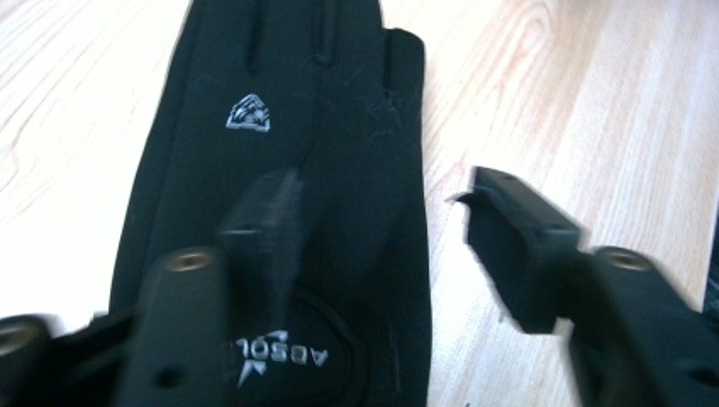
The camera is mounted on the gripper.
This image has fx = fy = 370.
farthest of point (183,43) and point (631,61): point (631,61)
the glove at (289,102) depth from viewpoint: 16.0 centimeters
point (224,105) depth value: 15.5 centimeters
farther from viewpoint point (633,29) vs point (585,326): point (633,29)
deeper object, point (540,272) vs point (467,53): point (467,53)
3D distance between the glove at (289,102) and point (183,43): 5.9 centimeters
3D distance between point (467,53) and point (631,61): 9.8 centimeters
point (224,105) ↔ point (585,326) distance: 14.7 centimeters
